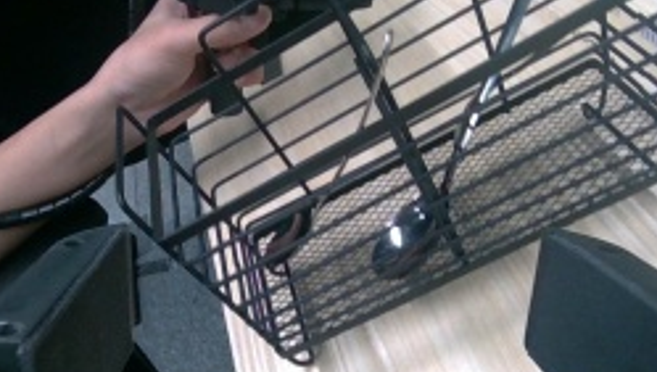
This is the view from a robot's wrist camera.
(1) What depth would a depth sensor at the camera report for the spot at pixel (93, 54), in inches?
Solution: 45.6 inches
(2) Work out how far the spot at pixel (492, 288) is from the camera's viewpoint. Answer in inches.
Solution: 11.1 inches
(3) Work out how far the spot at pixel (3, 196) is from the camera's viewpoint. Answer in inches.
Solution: 14.7 inches
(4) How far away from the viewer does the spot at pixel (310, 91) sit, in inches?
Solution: 17.2 inches
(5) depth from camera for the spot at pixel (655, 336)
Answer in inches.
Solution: 3.0 inches
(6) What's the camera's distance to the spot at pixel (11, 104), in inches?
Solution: 46.5 inches
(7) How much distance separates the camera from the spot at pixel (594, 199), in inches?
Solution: 10.1 inches
